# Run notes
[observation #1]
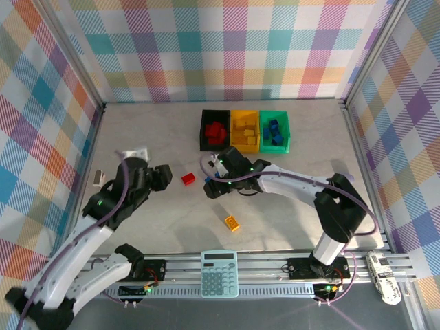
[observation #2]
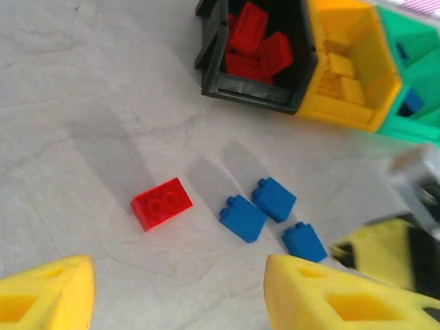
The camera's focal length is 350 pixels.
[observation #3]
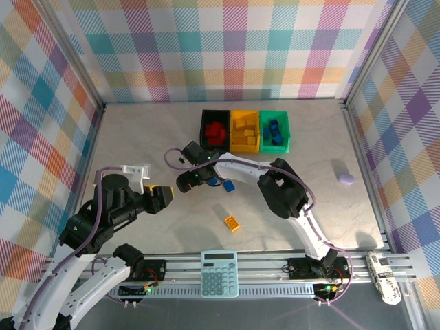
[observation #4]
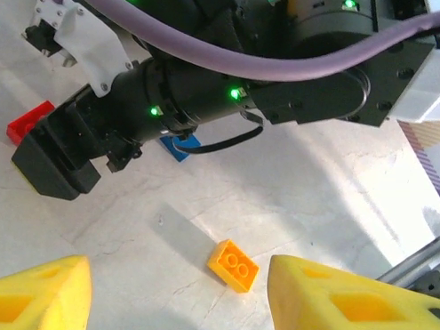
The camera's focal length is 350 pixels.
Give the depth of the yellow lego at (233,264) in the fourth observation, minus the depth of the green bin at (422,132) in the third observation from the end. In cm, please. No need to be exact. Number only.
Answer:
-9
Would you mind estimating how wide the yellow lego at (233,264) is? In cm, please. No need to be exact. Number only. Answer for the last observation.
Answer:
4
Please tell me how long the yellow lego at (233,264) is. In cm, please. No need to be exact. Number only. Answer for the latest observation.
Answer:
5
